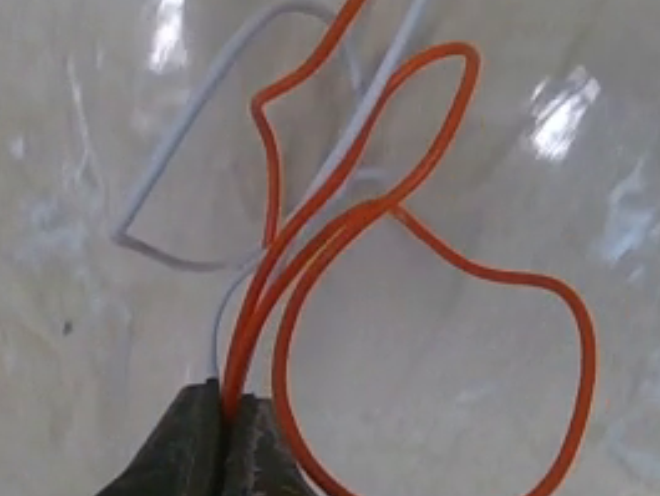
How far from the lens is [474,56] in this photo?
0.515 feet

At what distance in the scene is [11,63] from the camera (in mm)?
165

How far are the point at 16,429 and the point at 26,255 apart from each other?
4.4 centimetres

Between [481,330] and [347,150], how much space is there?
43 mm

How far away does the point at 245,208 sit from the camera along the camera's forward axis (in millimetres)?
173

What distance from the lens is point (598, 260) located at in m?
0.17

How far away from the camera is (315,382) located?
0.622ft

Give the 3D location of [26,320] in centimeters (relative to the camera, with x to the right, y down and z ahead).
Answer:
(-6.0, 1.4, 19.0)

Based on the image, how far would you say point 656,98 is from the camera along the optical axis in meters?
0.16

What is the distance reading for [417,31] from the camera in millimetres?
156

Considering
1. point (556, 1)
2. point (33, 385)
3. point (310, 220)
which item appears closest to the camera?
point (556, 1)

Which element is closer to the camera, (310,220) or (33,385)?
(310,220)

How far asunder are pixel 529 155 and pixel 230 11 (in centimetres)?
5.5

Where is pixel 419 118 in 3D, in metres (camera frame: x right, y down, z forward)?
(0.015, -0.022, 0.163)

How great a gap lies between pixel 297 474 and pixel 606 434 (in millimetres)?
102

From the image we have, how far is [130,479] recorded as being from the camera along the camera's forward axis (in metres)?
0.10

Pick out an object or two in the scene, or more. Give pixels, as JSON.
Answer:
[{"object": "thin orange wire", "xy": [581, 390]}, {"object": "pale white wire", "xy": [128, 235]}]

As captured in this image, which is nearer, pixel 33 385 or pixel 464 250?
pixel 464 250
